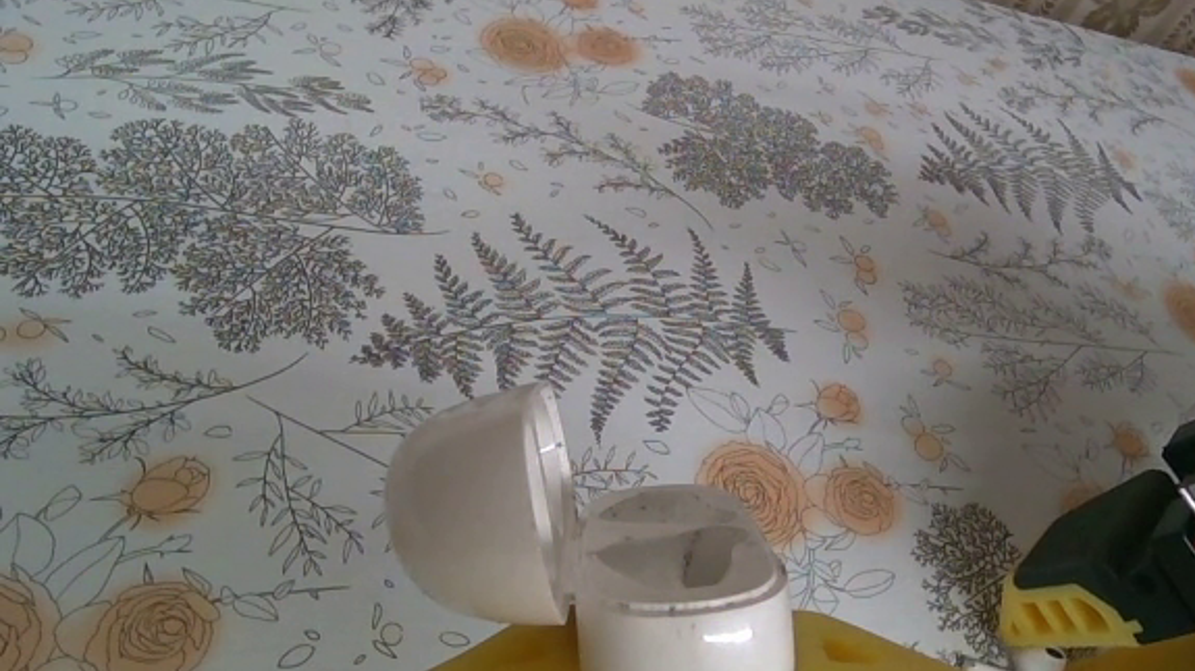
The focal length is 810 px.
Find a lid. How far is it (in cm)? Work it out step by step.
Location: (476, 505)
Endpoints: (481, 397), (481, 618)
Size in pixels = 618 - 397 = 221 px
True size ≈ 2.0 cm
Distance from the camera = focal length · true size / size in pixels = 810 · 2.0 / 221 = 7.3 cm
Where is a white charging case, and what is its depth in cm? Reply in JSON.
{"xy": [684, 661], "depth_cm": 6.6}
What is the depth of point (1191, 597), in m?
0.19
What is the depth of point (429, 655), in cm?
21.8
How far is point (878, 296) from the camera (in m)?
0.35
